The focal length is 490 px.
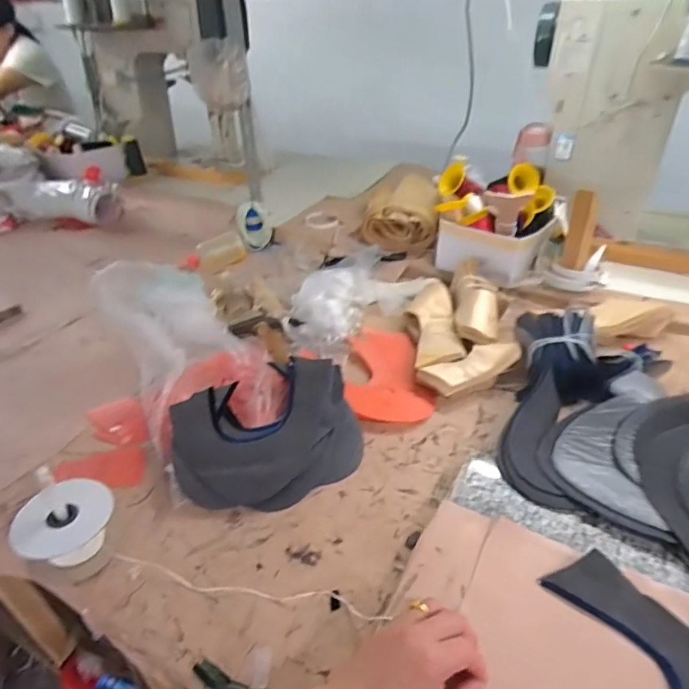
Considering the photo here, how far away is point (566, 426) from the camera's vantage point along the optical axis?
579mm

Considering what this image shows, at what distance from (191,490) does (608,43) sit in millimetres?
995

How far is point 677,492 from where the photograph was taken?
0.492 metres

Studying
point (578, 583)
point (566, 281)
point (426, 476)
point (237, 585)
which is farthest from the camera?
point (566, 281)

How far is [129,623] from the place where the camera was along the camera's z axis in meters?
0.466

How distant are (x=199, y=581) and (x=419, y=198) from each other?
0.813 metres

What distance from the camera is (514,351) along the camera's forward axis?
70.5cm

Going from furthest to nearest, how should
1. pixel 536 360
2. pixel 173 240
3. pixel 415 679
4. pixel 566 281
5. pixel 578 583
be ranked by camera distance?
pixel 173 240, pixel 566 281, pixel 536 360, pixel 578 583, pixel 415 679

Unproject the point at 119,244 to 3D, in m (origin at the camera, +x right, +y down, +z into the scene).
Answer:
(-0.538, -0.238, 1.204)

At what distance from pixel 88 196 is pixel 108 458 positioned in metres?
0.822

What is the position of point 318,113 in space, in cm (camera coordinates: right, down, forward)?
(-8.9, -79.3, 172.9)

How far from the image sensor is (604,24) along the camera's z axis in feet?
2.845

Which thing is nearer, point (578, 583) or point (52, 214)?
point (578, 583)

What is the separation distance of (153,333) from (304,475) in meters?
0.331

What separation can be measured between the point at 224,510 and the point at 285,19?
4.739 feet

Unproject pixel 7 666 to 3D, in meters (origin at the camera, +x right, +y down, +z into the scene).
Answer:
(-0.737, 0.705, 1.076)

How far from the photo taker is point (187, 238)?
4.103 feet

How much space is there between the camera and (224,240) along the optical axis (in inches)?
41.56

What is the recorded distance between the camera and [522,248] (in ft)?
2.760

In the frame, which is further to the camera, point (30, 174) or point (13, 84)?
point (13, 84)

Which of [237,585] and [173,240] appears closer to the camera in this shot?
[237,585]

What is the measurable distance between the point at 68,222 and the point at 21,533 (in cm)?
101.8

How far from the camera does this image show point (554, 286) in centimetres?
86.1
